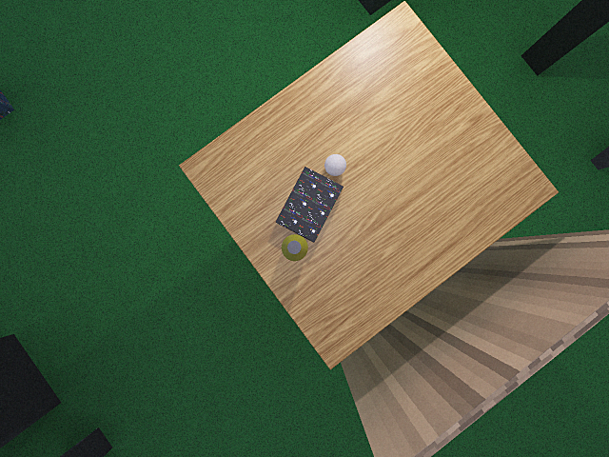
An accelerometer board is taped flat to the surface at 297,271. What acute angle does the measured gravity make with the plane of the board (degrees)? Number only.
90
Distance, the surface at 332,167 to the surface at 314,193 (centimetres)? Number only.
8.2
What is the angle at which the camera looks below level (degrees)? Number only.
86
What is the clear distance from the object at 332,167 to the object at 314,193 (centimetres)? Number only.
1.2
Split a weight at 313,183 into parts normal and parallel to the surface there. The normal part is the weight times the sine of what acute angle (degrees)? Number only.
90
